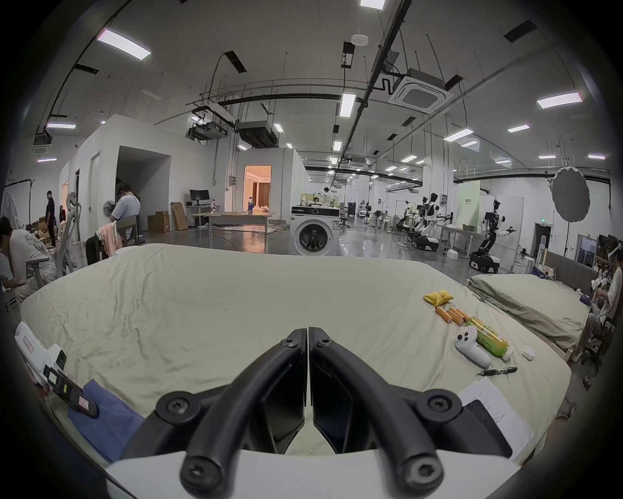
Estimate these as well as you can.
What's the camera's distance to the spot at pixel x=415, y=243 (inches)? around 170.6 inches
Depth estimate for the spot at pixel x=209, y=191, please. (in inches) around 238.5 inches
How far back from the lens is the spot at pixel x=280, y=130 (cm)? around 793.2 centimeters
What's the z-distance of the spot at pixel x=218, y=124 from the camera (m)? around 5.112 meters
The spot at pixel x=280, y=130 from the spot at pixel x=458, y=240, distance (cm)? around 904.5 centimeters
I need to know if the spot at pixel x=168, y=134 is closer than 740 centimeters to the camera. yes
